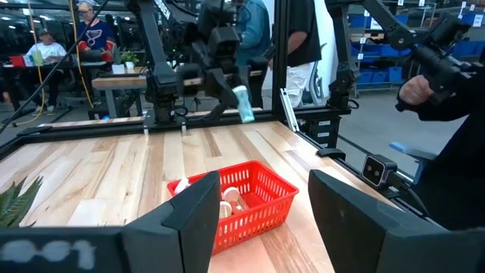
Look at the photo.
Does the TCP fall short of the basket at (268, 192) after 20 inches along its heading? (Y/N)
N
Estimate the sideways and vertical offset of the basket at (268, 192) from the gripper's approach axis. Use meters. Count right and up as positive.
[0.027, -0.155]
